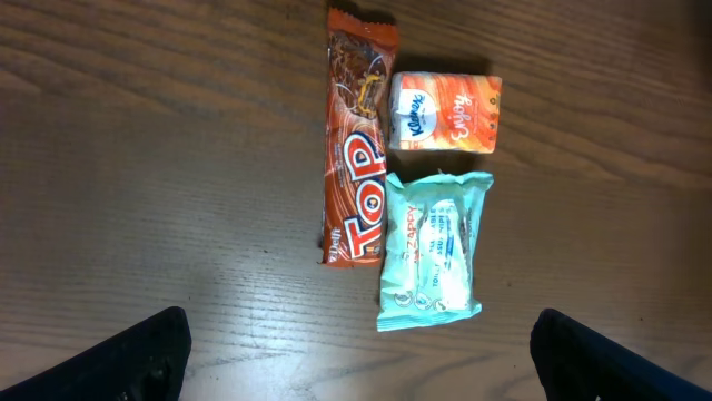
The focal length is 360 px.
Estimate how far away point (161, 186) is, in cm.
24.6
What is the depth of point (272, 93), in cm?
24.5
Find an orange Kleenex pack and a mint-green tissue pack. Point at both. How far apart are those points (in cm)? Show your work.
Orange Kleenex pack: pixel (443, 104), depth ~ 24.3 cm
Mint-green tissue pack: pixel (434, 205), depth ~ 25.5 cm
Difference across the image ~ 6.8 cm
Depth difference = 25.5 - 24.3 = 1.2 cm
Total distance = sqrt(difference across the image**2 + depth difference**2) = sqrt(6.8**2 + 1.2**2) = 6.9 cm
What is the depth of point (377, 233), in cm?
26.2
